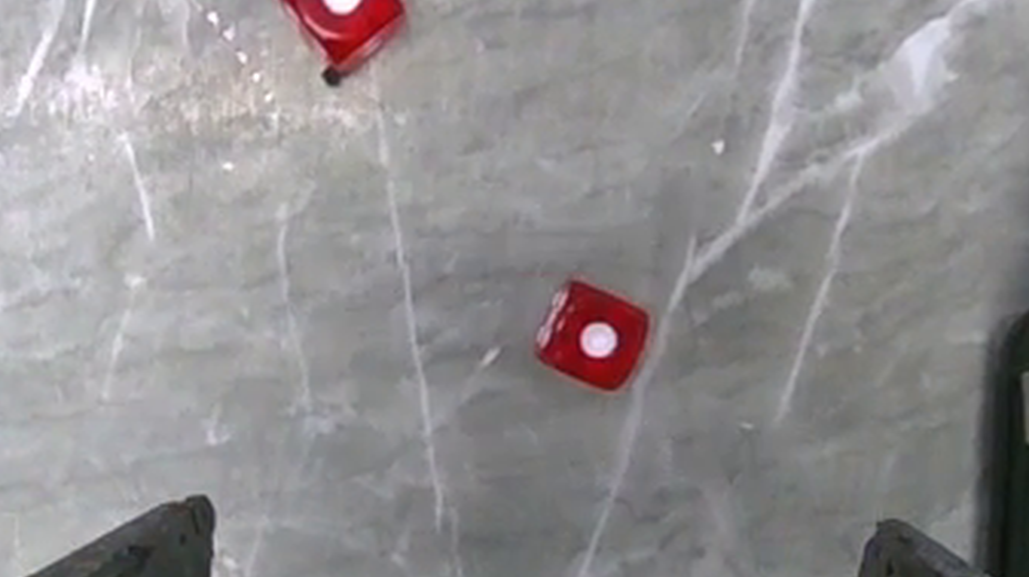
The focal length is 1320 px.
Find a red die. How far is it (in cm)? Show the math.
Pixel: (593, 331)
Edge pixels: (548, 312), (640, 359)
Apparent size = √((640 - 548)² + (359 - 312)²) = 103 px
True size ≈ 2.0 cm
Depth = focal length × true size / apparent size = 1320 × 2.0 / 103 = 25.6 cm
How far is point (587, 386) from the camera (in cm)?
27.0
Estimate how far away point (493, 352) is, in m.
0.266
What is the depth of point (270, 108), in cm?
25.3
